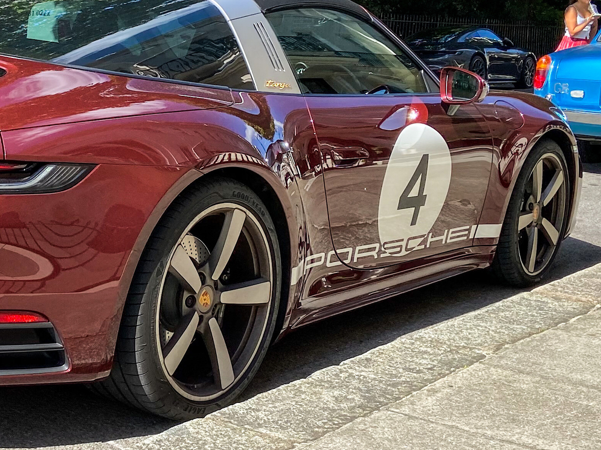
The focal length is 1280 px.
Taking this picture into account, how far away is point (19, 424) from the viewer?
4026 mm

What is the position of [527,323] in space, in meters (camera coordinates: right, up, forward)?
(0.89, -0.39, 5.28)

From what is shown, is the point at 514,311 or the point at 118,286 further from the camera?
the point at 514,311

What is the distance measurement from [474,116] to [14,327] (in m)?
2.83

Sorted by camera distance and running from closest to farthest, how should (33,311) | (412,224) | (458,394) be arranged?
(33,311)
(458,394)
(412,224)

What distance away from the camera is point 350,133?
15.8 ft

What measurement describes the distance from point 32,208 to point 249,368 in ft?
3.76

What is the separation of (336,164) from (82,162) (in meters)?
1.36

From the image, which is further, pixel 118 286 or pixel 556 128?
pixel 556 128

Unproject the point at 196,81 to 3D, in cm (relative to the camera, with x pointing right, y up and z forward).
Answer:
(-35, 48, 427)

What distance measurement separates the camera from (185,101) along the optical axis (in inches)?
160

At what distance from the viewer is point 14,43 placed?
13.3 feet

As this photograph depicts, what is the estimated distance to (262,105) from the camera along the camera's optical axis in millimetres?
4419

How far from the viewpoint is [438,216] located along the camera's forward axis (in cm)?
550

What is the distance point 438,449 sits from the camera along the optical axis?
3.69m

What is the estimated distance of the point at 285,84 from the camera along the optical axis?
15.2ft

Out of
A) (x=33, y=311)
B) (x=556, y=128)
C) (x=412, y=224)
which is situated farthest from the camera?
(x=556, y=128)

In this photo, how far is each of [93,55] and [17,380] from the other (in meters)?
1.08

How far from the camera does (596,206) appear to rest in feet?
32.4

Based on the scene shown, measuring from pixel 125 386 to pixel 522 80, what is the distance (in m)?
24.5

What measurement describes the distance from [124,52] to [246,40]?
1.87ft

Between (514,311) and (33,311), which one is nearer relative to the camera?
(33,311)

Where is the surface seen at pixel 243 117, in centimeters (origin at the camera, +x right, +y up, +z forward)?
(-19, 36, 427)
